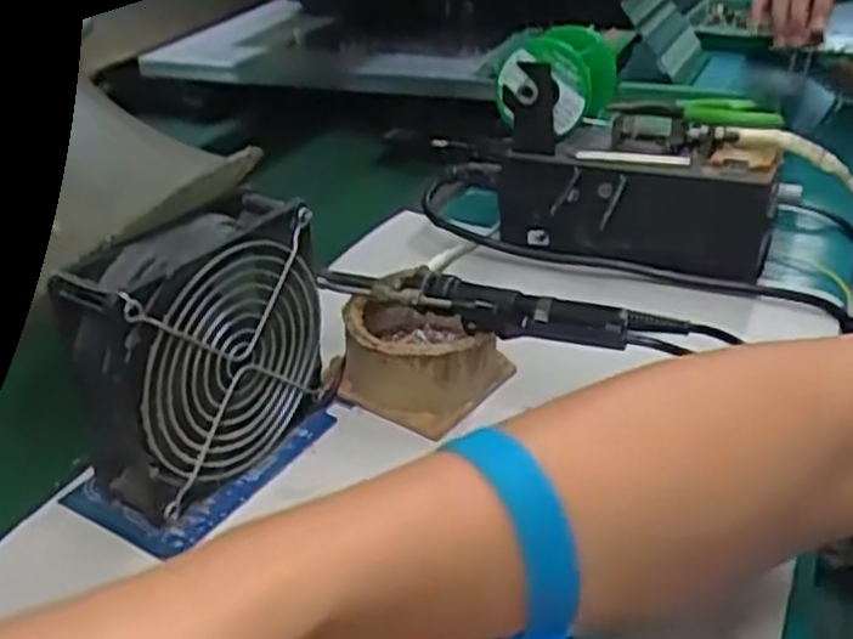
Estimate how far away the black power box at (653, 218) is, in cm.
59.4
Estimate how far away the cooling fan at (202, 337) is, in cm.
41.7
